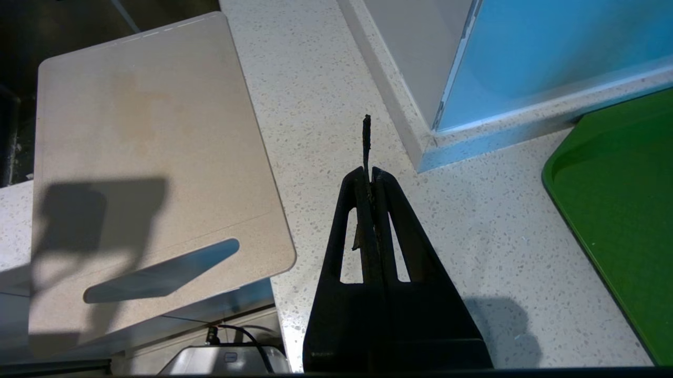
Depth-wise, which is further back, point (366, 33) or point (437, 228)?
point (366, 33)
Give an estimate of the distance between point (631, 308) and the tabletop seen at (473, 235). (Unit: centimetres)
14.5 centimetres
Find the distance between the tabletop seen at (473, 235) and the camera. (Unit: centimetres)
33.4 centimetres
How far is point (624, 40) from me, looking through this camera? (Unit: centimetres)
28.4 centimetres
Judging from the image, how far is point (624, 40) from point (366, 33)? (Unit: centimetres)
24.9 centimetres
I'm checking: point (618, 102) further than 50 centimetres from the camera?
no
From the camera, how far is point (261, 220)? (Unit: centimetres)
35.3 centimetres
